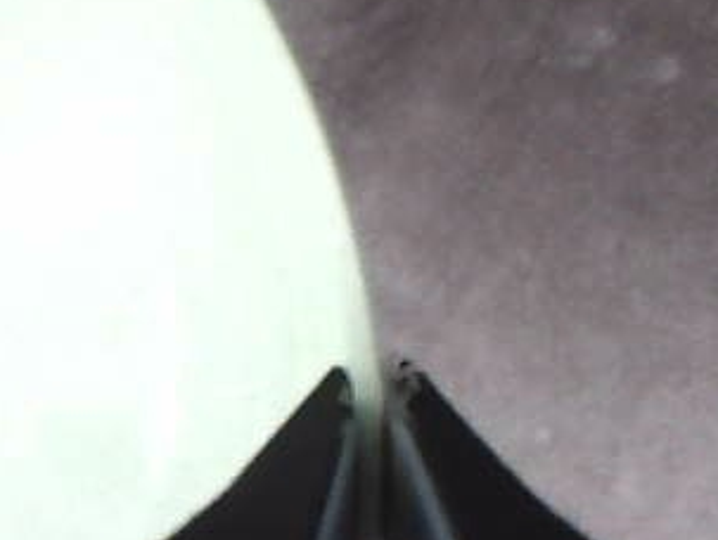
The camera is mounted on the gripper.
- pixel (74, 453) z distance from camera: 7 inches
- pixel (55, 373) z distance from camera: 7 inches
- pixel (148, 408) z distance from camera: 7 inches
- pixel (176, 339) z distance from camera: 7 inches
